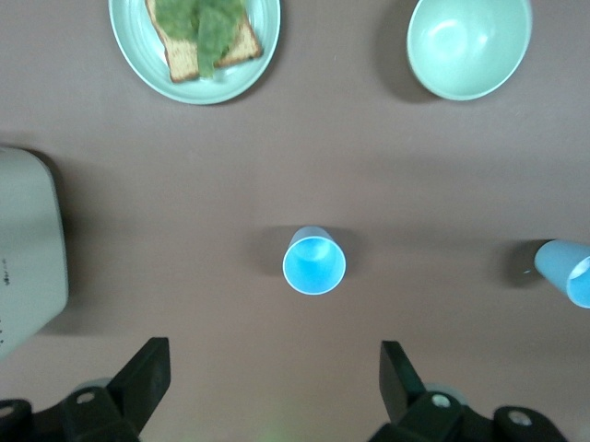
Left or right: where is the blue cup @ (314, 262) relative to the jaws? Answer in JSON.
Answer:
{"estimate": "right"}
